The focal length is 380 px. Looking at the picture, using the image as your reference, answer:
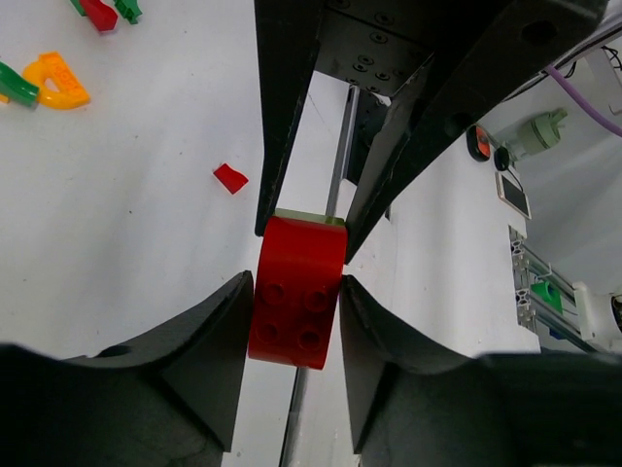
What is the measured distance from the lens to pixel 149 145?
0.37 meters

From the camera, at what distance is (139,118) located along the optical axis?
1.228 feet

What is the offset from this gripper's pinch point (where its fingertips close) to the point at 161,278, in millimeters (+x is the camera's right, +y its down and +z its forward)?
(-128, 21, 193)

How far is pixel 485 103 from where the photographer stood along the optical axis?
10.8 cm

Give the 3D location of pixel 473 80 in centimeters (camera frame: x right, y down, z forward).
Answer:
(4.4, -4.2, 10.2)

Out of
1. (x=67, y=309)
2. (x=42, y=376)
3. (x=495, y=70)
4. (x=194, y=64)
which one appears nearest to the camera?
(x=42, y=376)

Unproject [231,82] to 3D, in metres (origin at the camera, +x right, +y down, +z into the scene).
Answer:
(-0.096, -0.189, 0.466)

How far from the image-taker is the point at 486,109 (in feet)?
0.36

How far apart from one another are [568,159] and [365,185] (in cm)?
117.8

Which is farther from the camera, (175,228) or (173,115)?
(173,115)

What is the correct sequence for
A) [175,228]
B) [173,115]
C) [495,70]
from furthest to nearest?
[173,115]
[175,228]
[495,70]

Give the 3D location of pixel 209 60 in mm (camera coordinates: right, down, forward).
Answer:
(-120, -210, 454)

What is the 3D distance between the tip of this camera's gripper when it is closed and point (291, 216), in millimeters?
28

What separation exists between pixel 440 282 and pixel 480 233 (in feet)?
0.71

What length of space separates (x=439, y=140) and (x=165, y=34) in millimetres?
414

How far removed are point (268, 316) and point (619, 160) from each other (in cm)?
125.6

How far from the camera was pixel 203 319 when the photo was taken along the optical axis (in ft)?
0.31

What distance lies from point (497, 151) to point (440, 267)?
46.4 centimetres

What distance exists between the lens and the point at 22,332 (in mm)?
269

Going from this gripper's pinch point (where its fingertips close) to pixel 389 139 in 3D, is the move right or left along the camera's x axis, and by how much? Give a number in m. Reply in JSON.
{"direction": "right", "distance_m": 0.035}

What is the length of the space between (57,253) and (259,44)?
0.897 feet

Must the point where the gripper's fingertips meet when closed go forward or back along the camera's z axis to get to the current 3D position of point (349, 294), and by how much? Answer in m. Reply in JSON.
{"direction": "back", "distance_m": 0.030}

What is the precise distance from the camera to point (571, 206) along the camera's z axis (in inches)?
46.71

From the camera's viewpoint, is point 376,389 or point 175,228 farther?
point 175,228

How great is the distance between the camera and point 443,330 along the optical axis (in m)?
0.60

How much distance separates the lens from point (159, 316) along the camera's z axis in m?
0.33

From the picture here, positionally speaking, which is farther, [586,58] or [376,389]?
[586,58]
